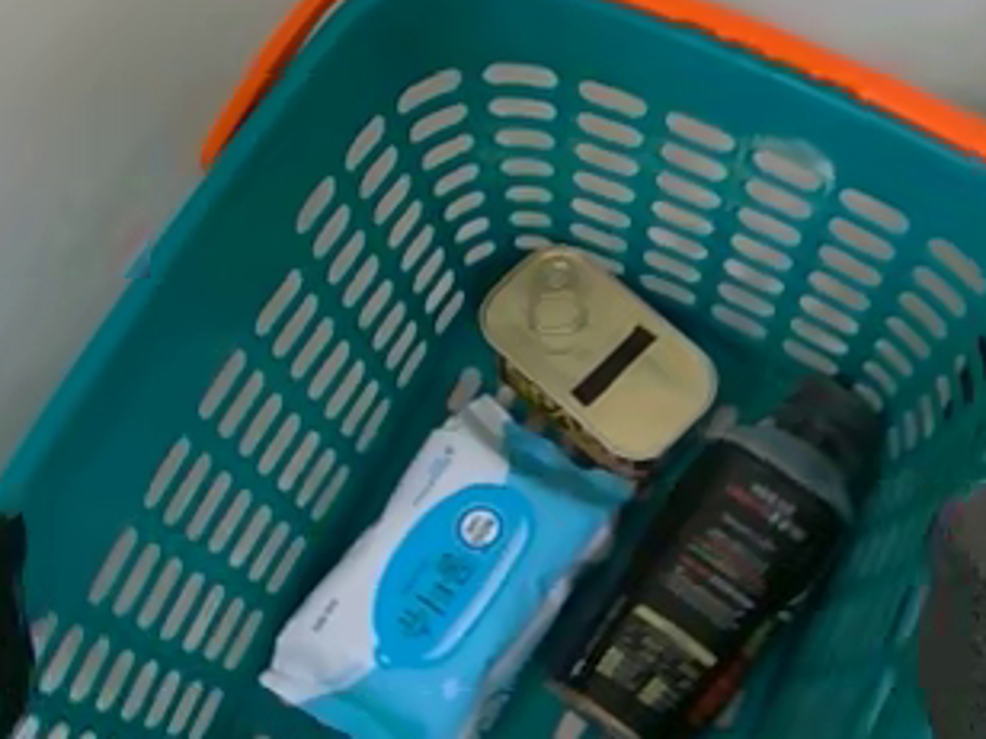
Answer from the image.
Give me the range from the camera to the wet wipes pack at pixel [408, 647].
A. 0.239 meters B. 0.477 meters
B
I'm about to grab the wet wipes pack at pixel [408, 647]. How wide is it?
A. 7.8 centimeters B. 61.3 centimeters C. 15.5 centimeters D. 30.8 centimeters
A
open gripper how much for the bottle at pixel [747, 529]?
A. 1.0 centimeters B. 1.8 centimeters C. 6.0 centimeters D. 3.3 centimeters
C
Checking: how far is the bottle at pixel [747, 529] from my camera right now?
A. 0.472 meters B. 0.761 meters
A
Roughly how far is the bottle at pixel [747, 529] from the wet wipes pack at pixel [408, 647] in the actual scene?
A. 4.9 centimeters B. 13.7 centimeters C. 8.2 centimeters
B
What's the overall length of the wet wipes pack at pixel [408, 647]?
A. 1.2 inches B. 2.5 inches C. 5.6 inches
C
